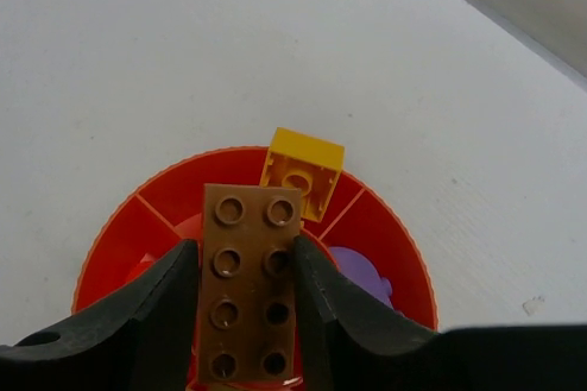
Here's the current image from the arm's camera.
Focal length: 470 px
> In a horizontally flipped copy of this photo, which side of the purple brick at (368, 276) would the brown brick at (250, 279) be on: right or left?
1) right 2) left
1)
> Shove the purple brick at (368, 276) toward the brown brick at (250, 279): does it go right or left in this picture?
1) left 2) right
1)
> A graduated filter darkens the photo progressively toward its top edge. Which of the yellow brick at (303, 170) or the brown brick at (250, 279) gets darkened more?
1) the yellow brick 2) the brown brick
1)
